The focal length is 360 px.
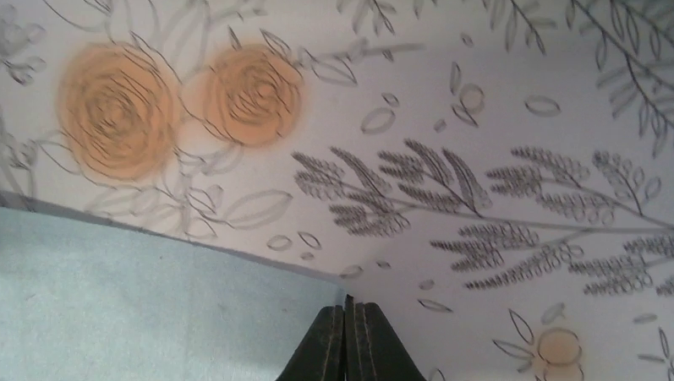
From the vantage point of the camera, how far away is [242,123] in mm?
99

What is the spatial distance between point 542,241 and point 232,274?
0.082m

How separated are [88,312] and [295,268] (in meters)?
0.067

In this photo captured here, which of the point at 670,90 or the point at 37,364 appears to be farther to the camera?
the point at 37,364

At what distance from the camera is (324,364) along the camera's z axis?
0.062 meters

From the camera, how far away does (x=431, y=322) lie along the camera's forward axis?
0.096 metres

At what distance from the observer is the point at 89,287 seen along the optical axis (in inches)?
4.32

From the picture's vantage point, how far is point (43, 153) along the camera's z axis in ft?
0.362

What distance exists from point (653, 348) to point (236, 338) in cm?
10.9

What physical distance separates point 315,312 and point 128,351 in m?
0.060

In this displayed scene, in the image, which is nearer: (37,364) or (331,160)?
(331,160)

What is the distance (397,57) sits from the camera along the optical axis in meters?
0.090

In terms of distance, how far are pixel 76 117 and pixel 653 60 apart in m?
0.150

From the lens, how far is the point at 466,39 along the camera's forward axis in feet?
0.285

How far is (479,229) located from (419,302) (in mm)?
25

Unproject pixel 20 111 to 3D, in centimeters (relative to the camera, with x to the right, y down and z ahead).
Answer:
(-9.4, -2.4, 11.0)

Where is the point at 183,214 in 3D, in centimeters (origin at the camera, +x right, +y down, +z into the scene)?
(-4.4, 0.7, 10.5)

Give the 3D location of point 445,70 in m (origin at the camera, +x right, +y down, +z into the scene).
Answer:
(0.027, -0.029, 0.088)

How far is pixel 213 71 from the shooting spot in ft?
0.323

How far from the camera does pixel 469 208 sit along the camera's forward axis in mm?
91
